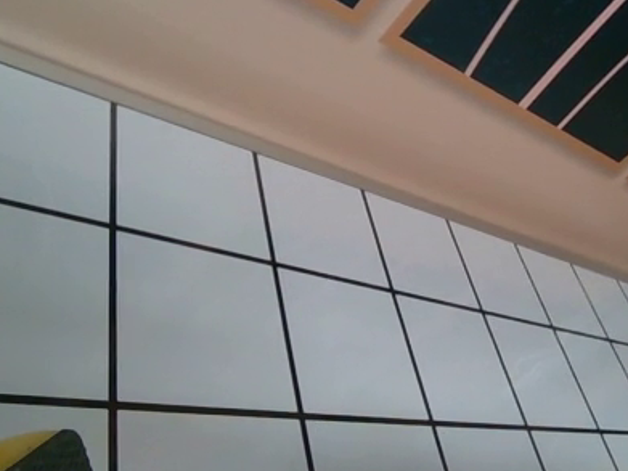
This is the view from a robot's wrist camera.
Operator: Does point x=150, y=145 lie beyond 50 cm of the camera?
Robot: no
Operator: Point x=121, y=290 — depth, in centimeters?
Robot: 32.8 cm
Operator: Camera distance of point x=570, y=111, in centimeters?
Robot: 54.5 cm
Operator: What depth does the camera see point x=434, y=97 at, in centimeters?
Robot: 50.2 cm
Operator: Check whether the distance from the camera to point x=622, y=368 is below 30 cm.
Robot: no
